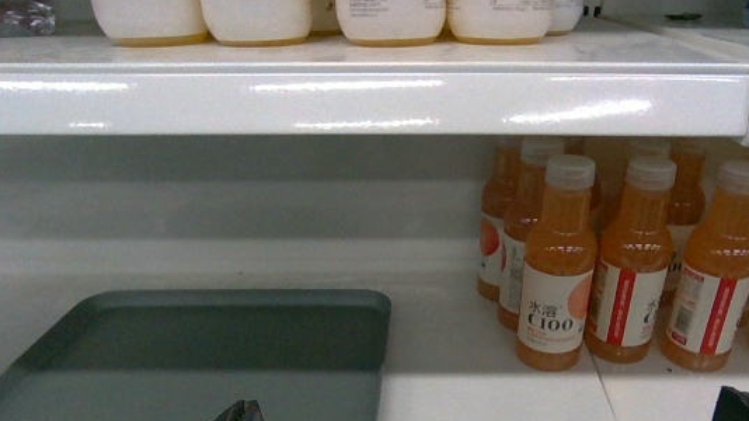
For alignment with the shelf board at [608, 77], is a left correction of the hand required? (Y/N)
N

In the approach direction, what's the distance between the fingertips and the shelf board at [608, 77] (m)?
Something like 0.207 meters.

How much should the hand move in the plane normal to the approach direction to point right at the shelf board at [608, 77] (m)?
Shift 0.069 meters to the right and 0.023 meters up.

